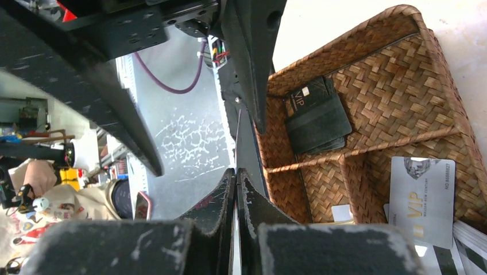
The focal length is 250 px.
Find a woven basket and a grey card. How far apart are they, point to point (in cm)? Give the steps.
Woven basket: pixel (382, 62), depth ≈ 27.9 cm
Grey card: pixel (421, 176), depth ≈ 25.2 cm
Offset across the image ≈ 12.7 cm
Depth offset = 27.9 - 25.2 = 2.7 cm
Total distance = √(offset across the image² + depth offset²) = √(12.7² + 2.7²) = 13.0 cm
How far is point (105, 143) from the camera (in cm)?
90.8
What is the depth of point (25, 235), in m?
0.713
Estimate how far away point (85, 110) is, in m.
0.109
